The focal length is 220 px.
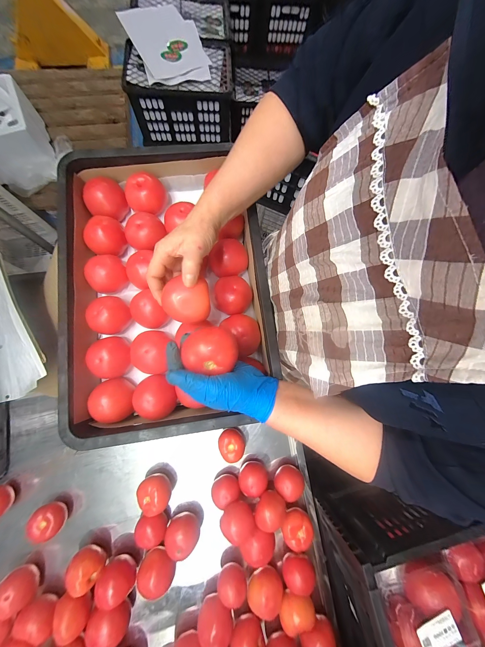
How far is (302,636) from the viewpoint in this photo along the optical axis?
17.62 inches

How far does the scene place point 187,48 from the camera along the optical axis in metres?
1.100

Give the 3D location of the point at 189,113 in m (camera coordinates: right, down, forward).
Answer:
(-0.270, -1.070, 1.147)

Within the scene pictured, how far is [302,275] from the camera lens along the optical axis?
0.275 meters

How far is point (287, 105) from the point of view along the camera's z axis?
0.291 metres

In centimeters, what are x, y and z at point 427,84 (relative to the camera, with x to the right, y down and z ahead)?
(12.9, -16.6, 15.6)

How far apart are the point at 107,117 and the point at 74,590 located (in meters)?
2.789

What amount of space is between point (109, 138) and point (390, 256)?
7.346 feet

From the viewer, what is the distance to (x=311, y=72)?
0.840ft

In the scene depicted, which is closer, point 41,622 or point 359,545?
point 359,545

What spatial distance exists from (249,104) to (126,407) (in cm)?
190.4

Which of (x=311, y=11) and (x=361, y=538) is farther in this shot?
(x=311, y=11)

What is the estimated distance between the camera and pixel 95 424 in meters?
0.361

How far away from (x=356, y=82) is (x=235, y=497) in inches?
27.20

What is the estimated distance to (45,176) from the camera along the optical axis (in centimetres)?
153.6

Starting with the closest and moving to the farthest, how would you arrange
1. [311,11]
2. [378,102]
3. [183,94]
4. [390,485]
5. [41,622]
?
1. [378,102]
2. [390,485]
3. [41,622]
4. [183,94]
5. [311,11]

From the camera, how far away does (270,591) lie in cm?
45.4

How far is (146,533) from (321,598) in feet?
1.424

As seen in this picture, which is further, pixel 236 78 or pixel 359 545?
pixel 236 78

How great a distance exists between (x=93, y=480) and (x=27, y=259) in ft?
5.210

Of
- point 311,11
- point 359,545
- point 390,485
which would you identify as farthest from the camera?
point 311,11

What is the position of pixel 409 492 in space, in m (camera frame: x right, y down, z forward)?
(0.195, 0.198, 0.263)

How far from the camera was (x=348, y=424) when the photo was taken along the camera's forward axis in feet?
0.914
